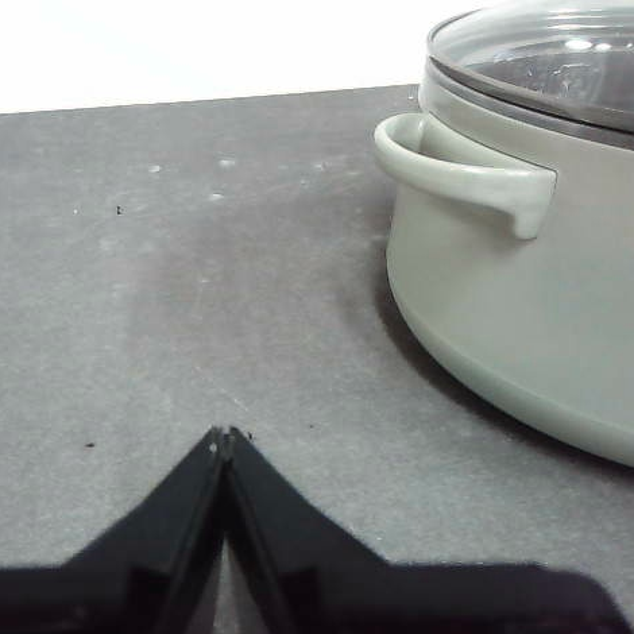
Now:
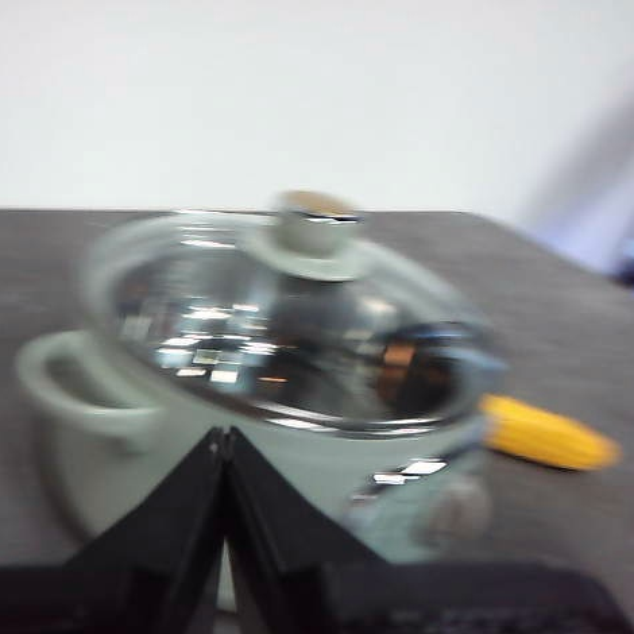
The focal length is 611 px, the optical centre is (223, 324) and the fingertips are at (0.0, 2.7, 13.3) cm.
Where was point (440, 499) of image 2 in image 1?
out of view
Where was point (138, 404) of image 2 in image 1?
[517, 166]
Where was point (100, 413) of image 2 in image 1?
[468, 171]
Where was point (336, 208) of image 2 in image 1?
out of view
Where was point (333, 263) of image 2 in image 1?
out of view
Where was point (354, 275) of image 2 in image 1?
out of view
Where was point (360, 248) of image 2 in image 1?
out of view
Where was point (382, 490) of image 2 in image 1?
out of view
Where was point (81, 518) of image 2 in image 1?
[434, 344]
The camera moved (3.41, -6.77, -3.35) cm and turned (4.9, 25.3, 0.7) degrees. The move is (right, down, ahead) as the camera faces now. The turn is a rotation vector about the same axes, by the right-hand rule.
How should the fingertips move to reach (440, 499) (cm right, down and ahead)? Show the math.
In image 1: out of view, so can't triangulate
Depth by eye ≈ 27.7 cm
Right of the camera = (x − centre x) × depth ÷ focal length = (440 − 223) × 27.7 ÷ 611 = 9.8 cm
Down from the camera = (y − centre y) × depth ÷ focal length = (499 − 324) × 27.7 ÷ 611 = 7.9 cm
Offset = (right, down, depth) − fingertips = (9.8, 7.9, 27.7) − (0.0, 2.7, 13.3) = (9.8, 5.2, 14.4) cm
Between the fingers? no
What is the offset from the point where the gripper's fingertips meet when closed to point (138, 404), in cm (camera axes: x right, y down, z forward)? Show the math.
In image 1: (517, 166)
Lens distortion: small
Corrected for the turn = (517, 166) rotated by (-4.9, -25.3, -0.7) degrees = (223, 232)
Shift in y = 232 − 404 = -172 px
Pixels from centre = 232 − 324 = -92 px
Depth = (focal length × move down − pixels from centre × move ahead) ÷ shift = (611 × (-6.77) − (-92) × (-3.35)) ÷ (-172) = (-4136.47 − 308.2) ÷ (-172) = -4444.67 ÷ (-172) = 25.8 cm
Right of the camera = (x − centre x) × depth ÷ focal length = (138 − 223) × 25.8 ÷ 611 = -3.6 cm
Down from the camera = (y − centre y) × depth ÷ focal length = (404 − 324) × 25.8 ÷ 611 = 3.4 cm
Offset = (right, down, depth) − fingertips = (-3.6, 3.4, 25.8) − (0.0, 2.7, 13.3) = (-3.6, 0.7, 12.5) cm
Between the fingers? no
